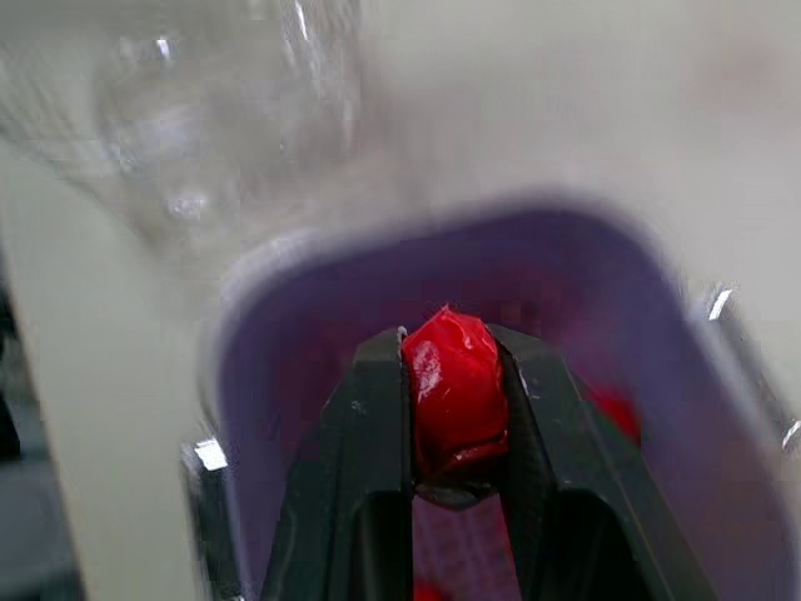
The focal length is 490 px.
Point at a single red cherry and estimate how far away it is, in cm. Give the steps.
Location: (453, 382)
Edge pixels: (444, 307), (467, 465)
Apparent size = √((467 − 444)² + (465 − 307)²) = 160 px
Physical size ≈ 2.5 cm
Depth = focal length × physical size / apparent size = 490 × 2.5 / 160 = 7.7 cm
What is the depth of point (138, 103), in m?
0.248
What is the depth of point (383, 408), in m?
0.066
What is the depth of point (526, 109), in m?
0.234
